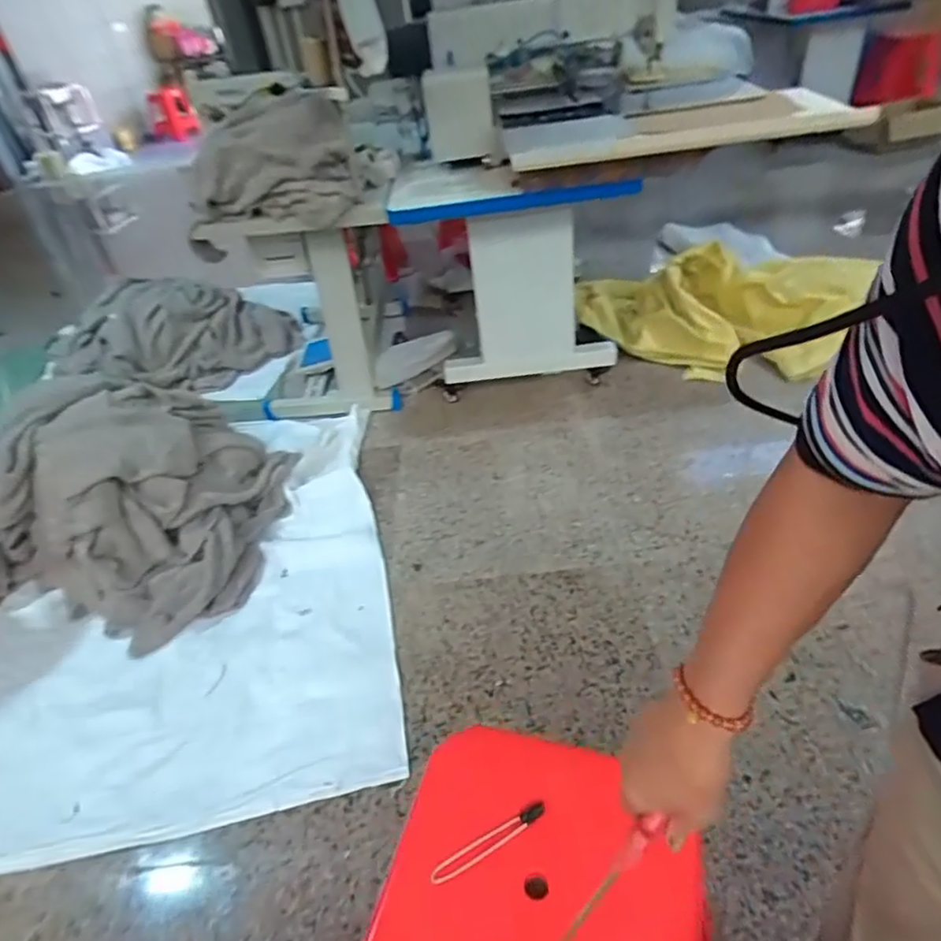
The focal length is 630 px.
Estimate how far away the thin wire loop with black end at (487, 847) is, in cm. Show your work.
Edge pixels: (430, 881), (545, 807)
Physical size ~ 14.4 cm
Size in pixels = sqrt((545 - 430)**2 + (881 - 807)**2) = 137 px
Depth = focal length * physical size / size in pixels = 630 * 14.4 / 137 = 66.2 cm
